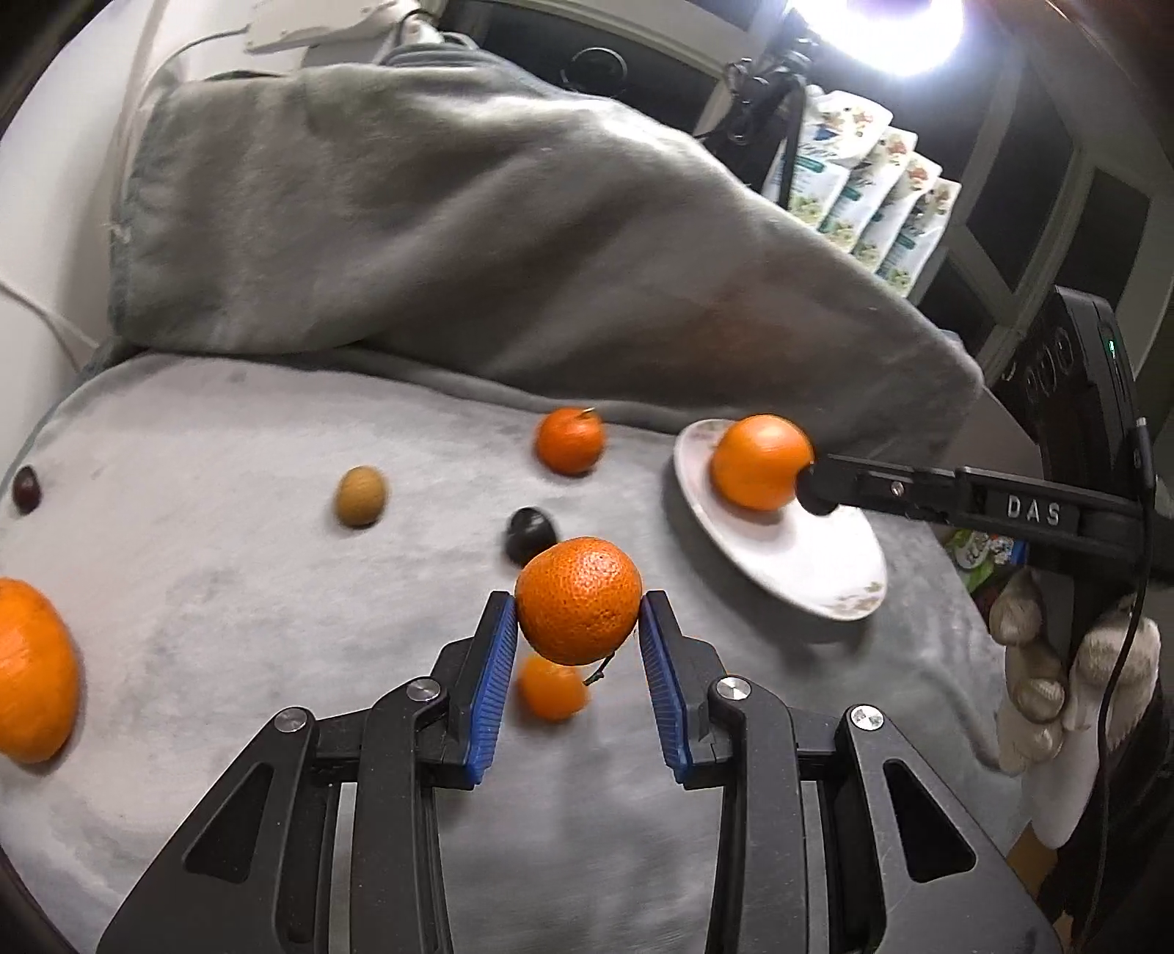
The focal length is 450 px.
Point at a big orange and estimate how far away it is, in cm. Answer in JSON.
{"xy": [577, 594], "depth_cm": 10.9}
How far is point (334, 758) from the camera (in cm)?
6.1
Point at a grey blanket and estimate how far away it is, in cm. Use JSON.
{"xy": [450, 213], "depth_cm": 20.7}
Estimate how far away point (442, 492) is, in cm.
22.4
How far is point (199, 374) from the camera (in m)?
0.209
